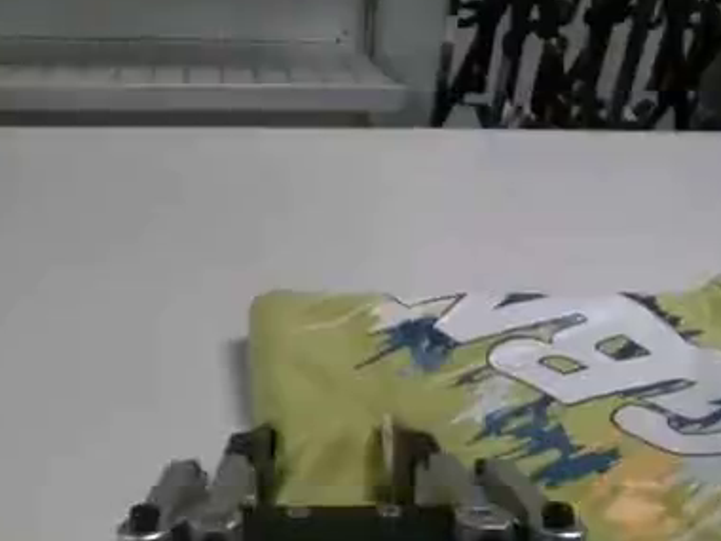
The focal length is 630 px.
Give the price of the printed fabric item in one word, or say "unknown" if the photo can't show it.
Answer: Unknown
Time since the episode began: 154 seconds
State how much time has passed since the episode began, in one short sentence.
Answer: 154 seconds have passed since the episode began.
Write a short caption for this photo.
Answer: Gripper over folded printed fabric
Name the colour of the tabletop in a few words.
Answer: White or light grey
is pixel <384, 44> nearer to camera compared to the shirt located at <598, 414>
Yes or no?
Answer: No.
